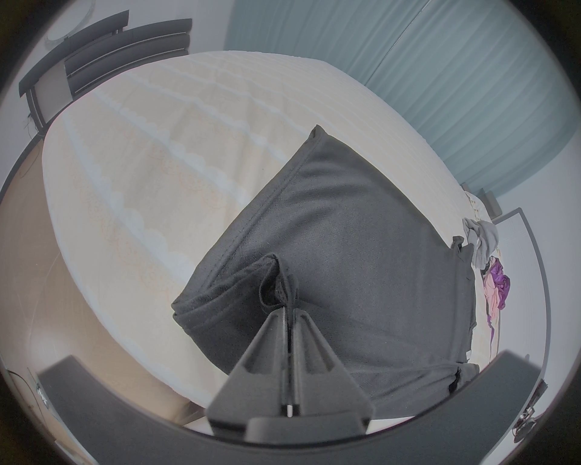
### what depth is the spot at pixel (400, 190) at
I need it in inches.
9.7

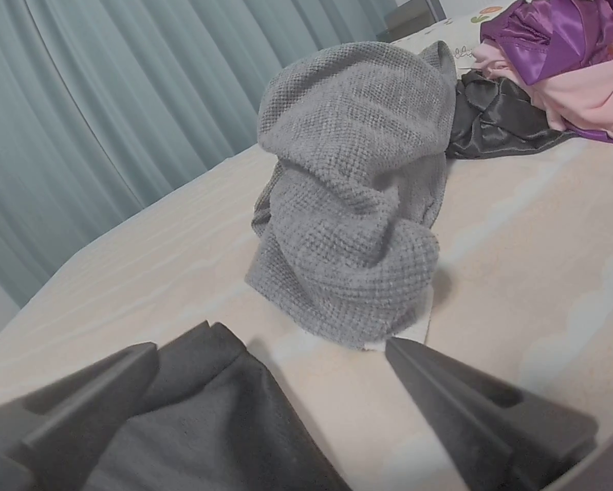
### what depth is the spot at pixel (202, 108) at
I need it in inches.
43.7

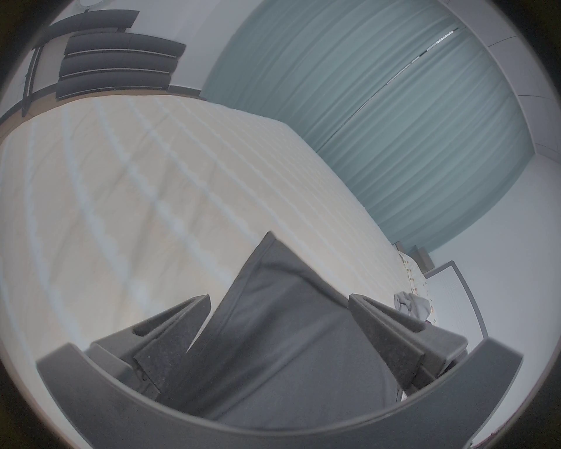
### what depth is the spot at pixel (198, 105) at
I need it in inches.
14.5

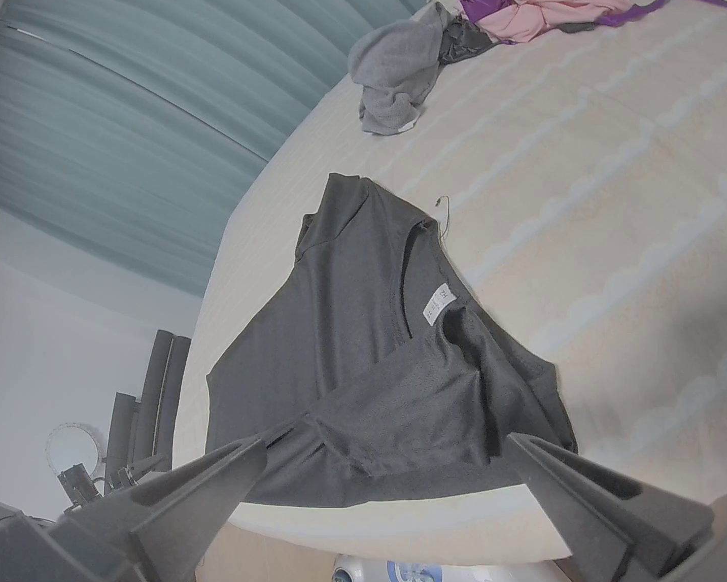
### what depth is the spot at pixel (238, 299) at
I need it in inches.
24.6

